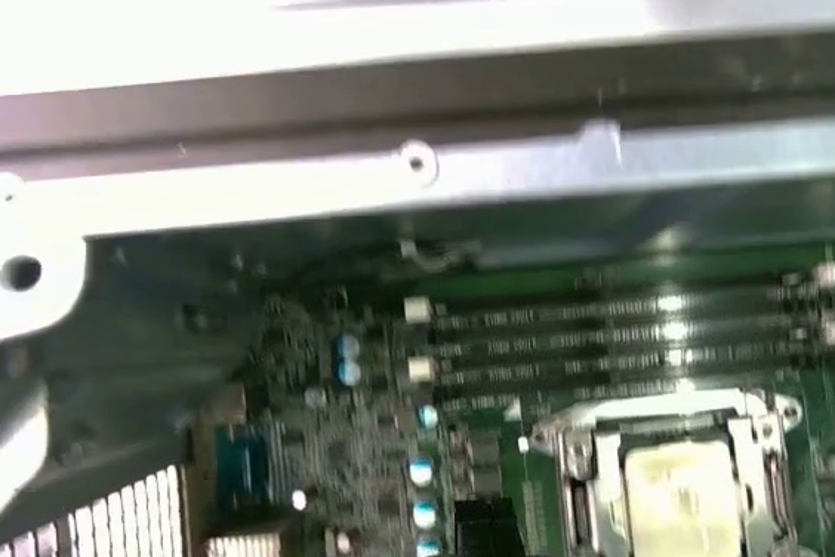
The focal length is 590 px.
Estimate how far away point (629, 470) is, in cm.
20.8
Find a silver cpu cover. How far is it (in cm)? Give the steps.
Pixel: (677, 486)
Opposite edges: (564, 514), (788, 488)
Size in the image = sqrt((788 - 564)**2 + (514 - 488)**2) = 226 px
Real size ~ 8.1 cm
Depth = focal length * real size / size in the image = 590 * 8.1 / 226 = 21.1 cm
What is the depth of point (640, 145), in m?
0.073
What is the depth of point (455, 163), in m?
0.072
